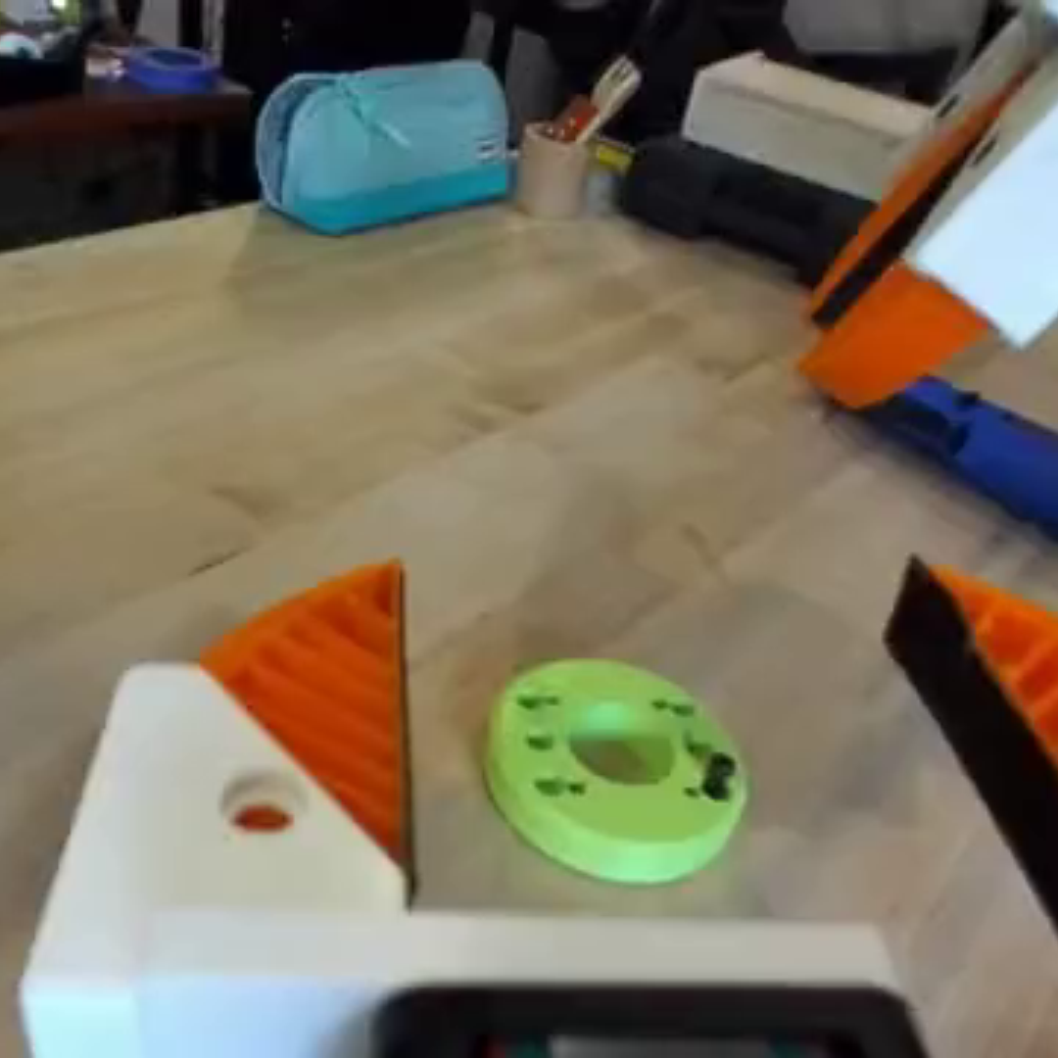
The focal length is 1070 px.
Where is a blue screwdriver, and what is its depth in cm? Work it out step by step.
Pixel: (1024, 471)
Opposite edges: (1011, 514), (1053, 430)
Size in the image = sqrt((1053 - 1011)^2 + (514 - 430)^2) = 94 px
Physical size ≈ 4.9 cm
Depth = focal length * physical size / size in the image = 1070 * 4.9 / 94 = 55.8 cm
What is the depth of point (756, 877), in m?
0.356
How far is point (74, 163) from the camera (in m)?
2.782
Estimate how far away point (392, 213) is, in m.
0.792
